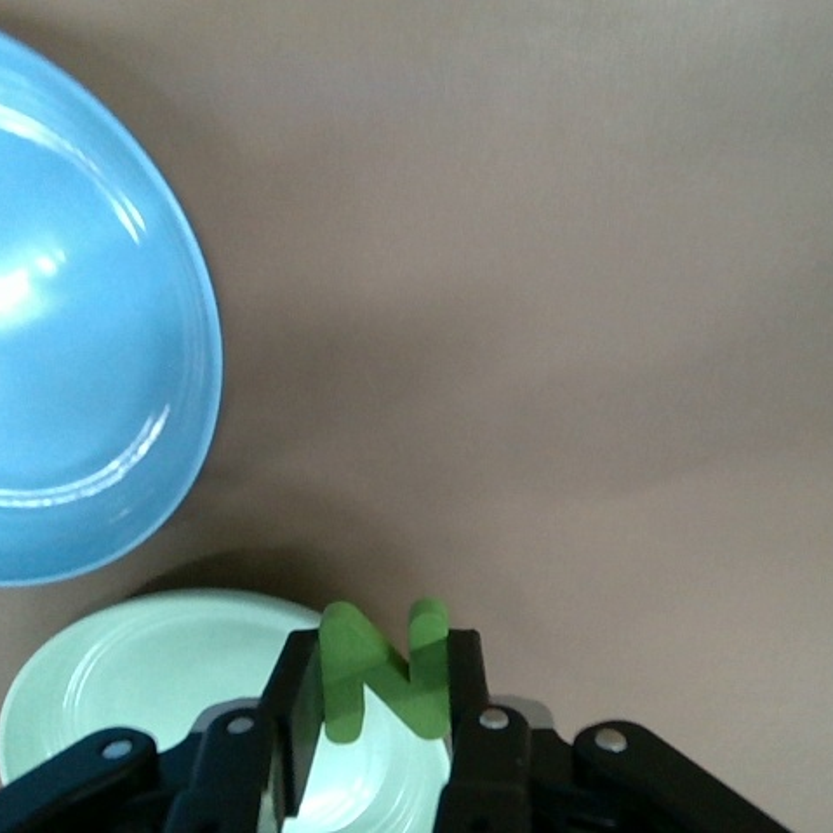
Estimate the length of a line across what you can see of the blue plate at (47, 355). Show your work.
True size ≈ 18.6 cm
Opposite edges: (45, 61), (45, 581)
Apparent size = 581 - 61 = 520 px
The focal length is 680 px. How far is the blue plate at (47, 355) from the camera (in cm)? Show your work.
Depth = focal length × true size / apparent size = 680 × 18.6 / 520 = 24.3 cm
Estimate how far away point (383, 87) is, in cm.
22.2
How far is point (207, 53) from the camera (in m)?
0.221
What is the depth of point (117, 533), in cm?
26.0
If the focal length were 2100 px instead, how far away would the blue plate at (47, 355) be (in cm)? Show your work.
Depth = focal length × true size / apparent size = 2100 × 18.6 / 520 = 75.1 cm
